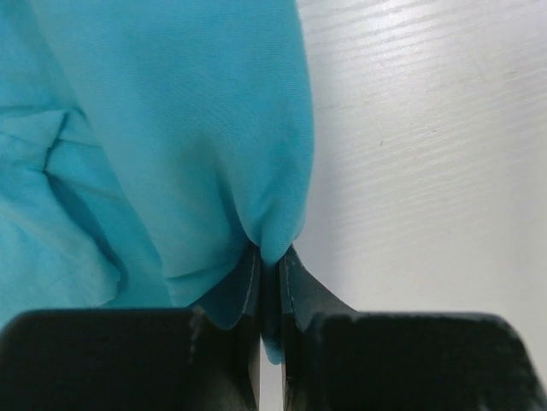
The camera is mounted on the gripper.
The z-distance from the camera to point (434, 205) is 151 millimetres.
The distance separating point (422, 27) and point (368, 214) is roughly 76 millimetres.
Seen from the camera, point (61, 208) lies at a depth of 136 millimetres.
The distance from the camera to point (471, 288) exceeds that to point (422, 27) by 41 millimetres.
